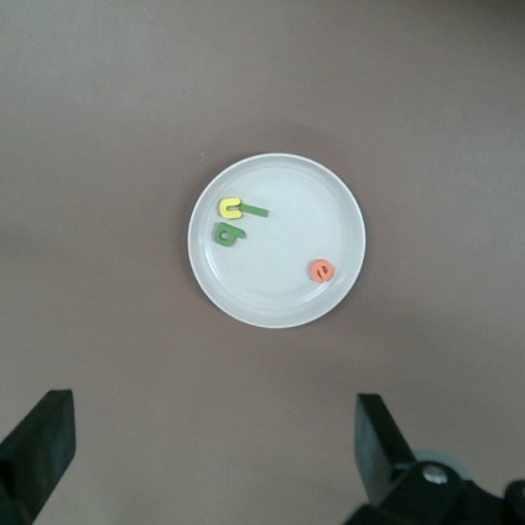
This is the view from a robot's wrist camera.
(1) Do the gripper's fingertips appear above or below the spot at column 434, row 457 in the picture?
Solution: above
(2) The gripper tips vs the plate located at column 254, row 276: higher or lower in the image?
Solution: lower
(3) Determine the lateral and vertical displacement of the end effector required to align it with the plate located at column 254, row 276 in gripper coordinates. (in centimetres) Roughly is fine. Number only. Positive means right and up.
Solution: (+2, -4)
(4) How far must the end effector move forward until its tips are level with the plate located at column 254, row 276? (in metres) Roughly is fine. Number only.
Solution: 0.39
